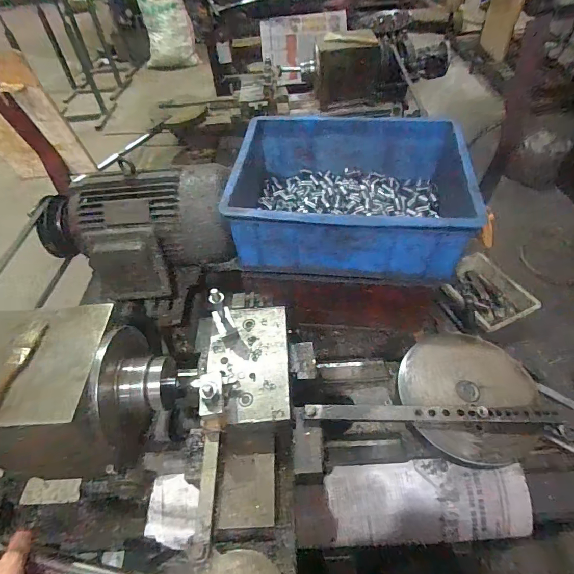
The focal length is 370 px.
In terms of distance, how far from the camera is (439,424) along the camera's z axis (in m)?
0.492

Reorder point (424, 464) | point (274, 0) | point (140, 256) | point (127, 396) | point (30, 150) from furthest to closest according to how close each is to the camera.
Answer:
1. point (274, 0)
2. point (30, 150)
3. point (140, 256)
4. point (424, 464)
5. point (127, 396)

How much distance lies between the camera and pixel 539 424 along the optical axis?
49.2 centimetres

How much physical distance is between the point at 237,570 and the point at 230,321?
0.978 ft

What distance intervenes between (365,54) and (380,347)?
829 mm

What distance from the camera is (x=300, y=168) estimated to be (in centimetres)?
82.8

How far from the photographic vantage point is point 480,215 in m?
0.541

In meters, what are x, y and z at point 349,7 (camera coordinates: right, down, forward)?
(0.399, -1.772, 2.332)

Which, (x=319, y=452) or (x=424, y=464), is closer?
(x=319, y=452)

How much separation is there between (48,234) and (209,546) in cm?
63.0

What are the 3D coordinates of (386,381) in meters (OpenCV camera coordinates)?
(0.153, 0.144, 0.565)

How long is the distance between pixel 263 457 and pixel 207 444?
7.3 centimetres

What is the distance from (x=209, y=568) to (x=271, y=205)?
59.8 cm

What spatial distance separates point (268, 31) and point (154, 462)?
2637mm

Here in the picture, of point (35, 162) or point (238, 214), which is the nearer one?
point (238, 214)

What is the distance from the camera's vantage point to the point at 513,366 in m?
0.545

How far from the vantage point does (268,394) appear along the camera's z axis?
486 millimetres

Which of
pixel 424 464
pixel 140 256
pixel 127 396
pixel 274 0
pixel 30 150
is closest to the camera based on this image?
pixel 127 396

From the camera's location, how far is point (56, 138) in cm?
79.8

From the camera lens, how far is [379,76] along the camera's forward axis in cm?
111.0

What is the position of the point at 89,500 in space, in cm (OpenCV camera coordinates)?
(-32.5, 35.1, 60.5)

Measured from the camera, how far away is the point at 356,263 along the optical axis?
0.647 metres

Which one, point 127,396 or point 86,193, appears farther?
point 86,193
